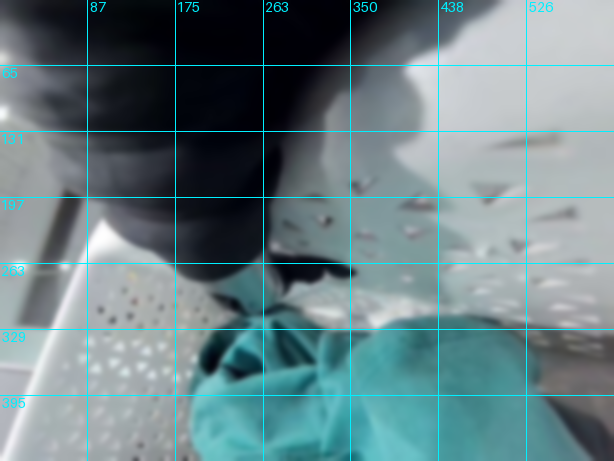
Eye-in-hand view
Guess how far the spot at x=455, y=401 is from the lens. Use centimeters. Roughly 9.0 cm.
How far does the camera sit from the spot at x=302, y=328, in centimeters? Roughly 18.5 cm.
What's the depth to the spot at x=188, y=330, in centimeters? Roughly 23.1 cm.
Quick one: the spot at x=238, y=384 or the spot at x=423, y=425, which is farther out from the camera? The spot at x=238, y=384.
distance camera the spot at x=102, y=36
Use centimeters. Roughly 3.5 cm.
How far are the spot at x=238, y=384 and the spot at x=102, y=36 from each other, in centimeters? Roughly 17.1 cm.
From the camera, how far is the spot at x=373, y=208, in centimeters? Roughly 7.2 cm.
